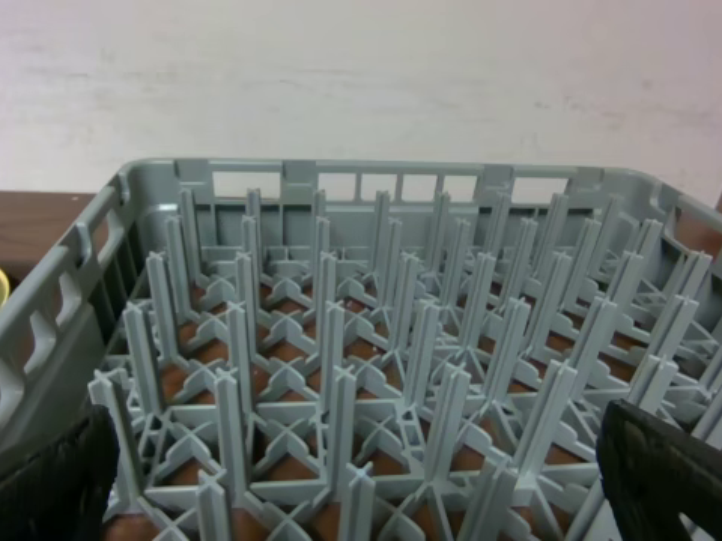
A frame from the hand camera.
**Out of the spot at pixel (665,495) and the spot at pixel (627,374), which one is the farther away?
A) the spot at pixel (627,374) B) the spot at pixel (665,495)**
A

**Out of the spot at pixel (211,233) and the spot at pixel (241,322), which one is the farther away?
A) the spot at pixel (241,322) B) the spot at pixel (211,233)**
B

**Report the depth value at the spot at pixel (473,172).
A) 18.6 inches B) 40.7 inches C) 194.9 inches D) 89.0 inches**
A

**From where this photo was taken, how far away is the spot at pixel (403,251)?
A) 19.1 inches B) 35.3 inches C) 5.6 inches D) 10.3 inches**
A

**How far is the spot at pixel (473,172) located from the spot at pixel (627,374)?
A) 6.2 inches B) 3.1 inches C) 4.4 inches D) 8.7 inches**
D

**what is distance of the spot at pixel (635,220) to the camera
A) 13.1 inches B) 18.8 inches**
B

